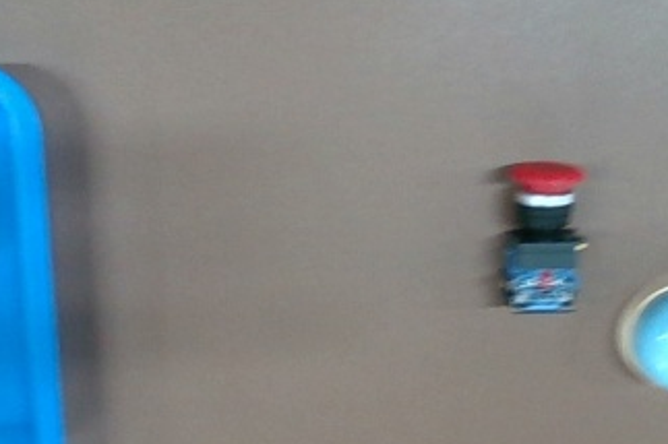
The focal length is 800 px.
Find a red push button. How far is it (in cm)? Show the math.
Pixel: (540, 242)
Endpoints: (541, 161), (545, 312)
Span in pixels = sqrt((545 - 541)**2 + (312 - 161)**2) = 151 px
Real span ~ 8.1 cm
Distance = focal length * real span / span in pixels = 800 * 8.1 / 151 = 42.9 cm
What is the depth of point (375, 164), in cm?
44.2
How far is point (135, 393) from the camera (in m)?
0.477
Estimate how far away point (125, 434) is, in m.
0.483
